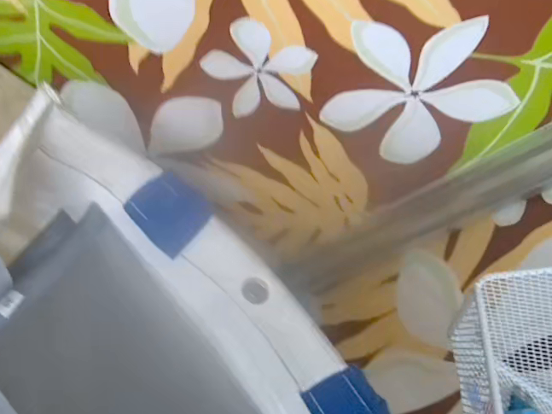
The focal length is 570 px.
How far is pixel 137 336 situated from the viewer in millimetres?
293

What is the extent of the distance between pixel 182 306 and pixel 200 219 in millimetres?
57

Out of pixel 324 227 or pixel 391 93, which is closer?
pixel 391 93

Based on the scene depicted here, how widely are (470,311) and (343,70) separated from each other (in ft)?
0.782

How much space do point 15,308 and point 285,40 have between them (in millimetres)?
335

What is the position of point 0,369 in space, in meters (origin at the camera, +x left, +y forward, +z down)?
(0.113, 0.218, 0.063)

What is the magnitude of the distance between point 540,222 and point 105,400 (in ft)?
1.338

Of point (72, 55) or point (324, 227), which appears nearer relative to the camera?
point (72, 55)

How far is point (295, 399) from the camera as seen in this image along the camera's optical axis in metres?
0.335

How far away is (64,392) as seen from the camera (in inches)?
9.44

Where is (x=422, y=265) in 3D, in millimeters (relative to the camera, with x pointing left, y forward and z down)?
(-129, 610, 52)

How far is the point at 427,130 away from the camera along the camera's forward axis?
556 mm

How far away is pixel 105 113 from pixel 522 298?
0.396 metres

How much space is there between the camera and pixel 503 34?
1.590 ft

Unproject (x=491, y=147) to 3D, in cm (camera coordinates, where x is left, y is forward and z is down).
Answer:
(-17.4, 56.8, -4.8)

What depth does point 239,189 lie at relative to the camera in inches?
25.16

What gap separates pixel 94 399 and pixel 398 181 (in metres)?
0.417

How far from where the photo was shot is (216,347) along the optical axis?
336 millimetres

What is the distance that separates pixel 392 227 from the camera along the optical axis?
24.71 inches

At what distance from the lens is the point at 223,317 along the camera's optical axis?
1.078 feet
